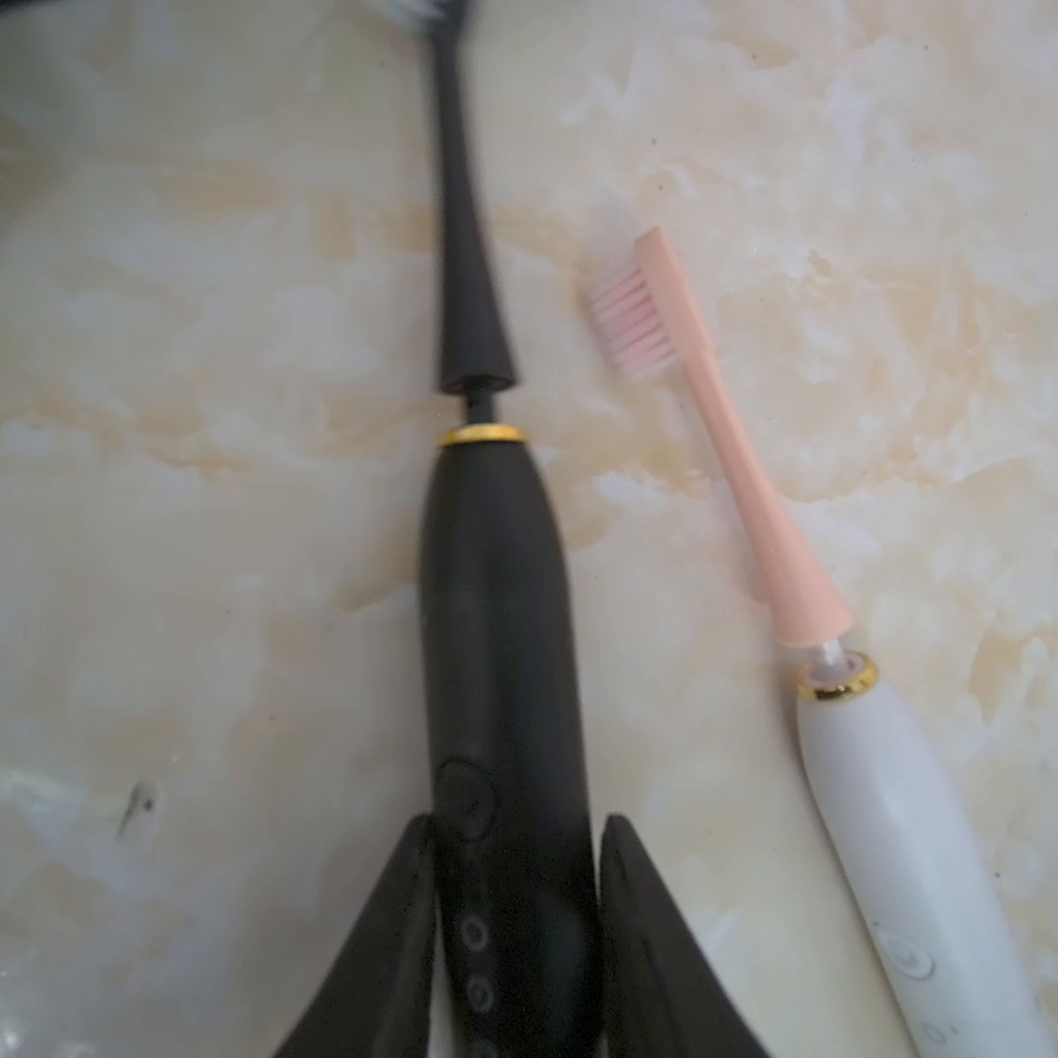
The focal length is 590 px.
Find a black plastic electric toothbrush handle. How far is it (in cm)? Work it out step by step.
Location: (515, 853)
Edges: (430, 759), (582, 745)
Apparent span = sqrt((582 - 430)**2 + (759 - 745)**2) = 153 px
Physical span ~ 2.0 cm
Distance = focal length * physical span / apparent span = 590 * 2.0 / 153 = 7.7 cm
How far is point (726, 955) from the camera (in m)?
0.113
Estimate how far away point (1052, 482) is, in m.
0.150
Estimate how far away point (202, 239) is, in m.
0.091
